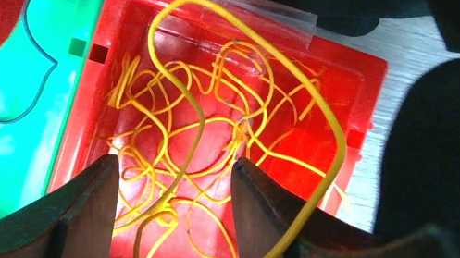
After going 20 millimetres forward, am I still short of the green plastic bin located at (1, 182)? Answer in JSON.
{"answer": true}
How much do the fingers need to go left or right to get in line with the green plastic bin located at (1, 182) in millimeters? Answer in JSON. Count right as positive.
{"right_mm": -106}
